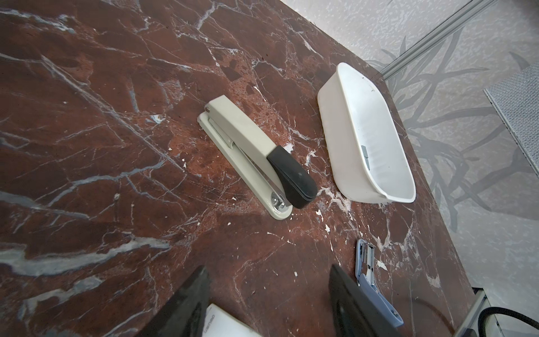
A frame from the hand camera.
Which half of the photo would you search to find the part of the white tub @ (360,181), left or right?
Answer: Right
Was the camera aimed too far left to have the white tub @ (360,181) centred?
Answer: Yes
